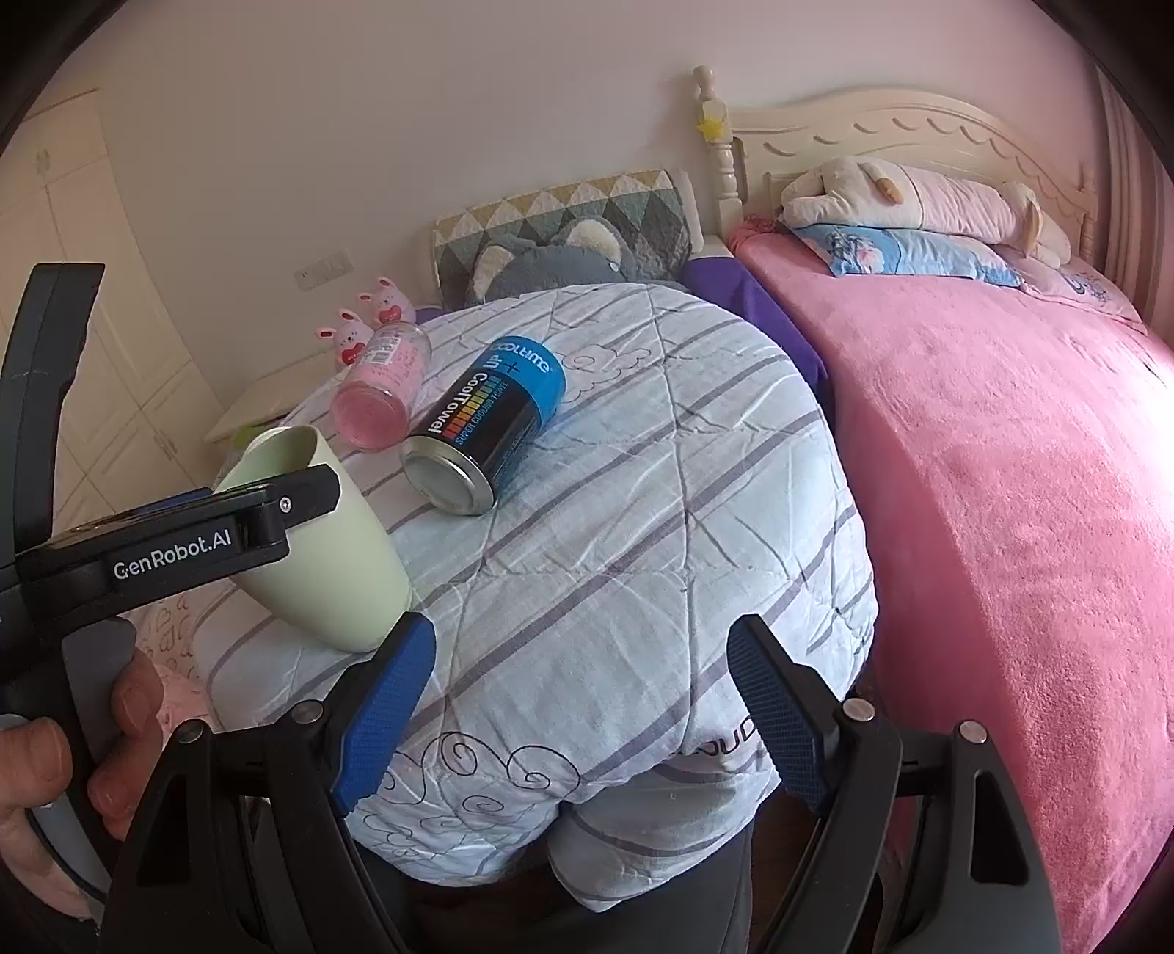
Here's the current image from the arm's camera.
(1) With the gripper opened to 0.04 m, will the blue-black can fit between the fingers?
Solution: No.
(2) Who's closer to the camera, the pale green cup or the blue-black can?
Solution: Going with the pale green cup.
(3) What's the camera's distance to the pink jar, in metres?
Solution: It's about 0.322 m away.
